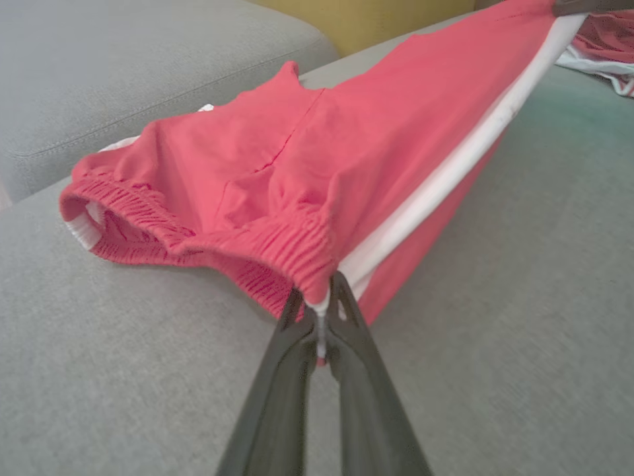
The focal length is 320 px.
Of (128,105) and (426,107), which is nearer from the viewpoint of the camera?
(426,107)

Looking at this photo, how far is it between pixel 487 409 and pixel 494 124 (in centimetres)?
14.3

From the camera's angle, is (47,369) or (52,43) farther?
(52,43)

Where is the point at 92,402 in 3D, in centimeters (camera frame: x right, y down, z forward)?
(-10.4, 7.6, 14.4)

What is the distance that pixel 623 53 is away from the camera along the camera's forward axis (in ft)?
0.95

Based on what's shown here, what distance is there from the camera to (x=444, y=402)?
13.6cm

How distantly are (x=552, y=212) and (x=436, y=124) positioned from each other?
94 millimetres

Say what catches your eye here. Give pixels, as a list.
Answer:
- garment (293, 166)

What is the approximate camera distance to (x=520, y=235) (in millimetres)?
188

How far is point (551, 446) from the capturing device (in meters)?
0.12

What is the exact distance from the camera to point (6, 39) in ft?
2.14

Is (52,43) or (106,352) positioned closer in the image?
(106,352)

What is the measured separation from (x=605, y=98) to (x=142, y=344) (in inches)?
16.14

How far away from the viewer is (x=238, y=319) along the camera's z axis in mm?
165

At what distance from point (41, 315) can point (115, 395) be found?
0.08 metres

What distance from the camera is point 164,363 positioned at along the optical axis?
15.3 centimetres

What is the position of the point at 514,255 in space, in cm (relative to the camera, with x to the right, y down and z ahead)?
(11.1, 1.0, 18.0)

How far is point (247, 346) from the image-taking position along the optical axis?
156 mm
